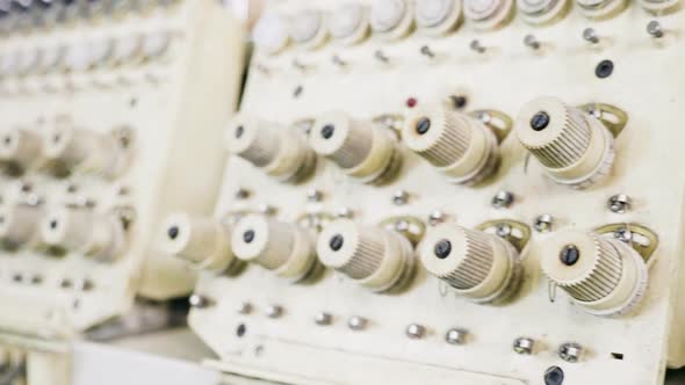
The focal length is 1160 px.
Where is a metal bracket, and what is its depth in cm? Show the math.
Pixel: (633, 237)
Endpoints: (597, 227), (656, 247)
Apparent span = sqrt((656 - 597)^2 + (247 - 227)^2) = 62 px
Actual span ≈ 1.6 cm
Depth = focal length * actual span / apparent span = 1160 * 1.6 / 62 = 29.9 cm
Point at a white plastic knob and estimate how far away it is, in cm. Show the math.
Pixel: (596, 271)
Endpoints: (542, 246), (643, 293)
Apparent span = sqrt((643 - 542)^2 + (293 - 246)^2) = 111 px
Actual span ≈ 2.8 cm
Depth = focal length * actual span / apparent span = 1160 * 2.8 / 111 = 29.3 cm
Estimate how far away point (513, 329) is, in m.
0.312
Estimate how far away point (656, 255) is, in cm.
29.5
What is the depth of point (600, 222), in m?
0.308
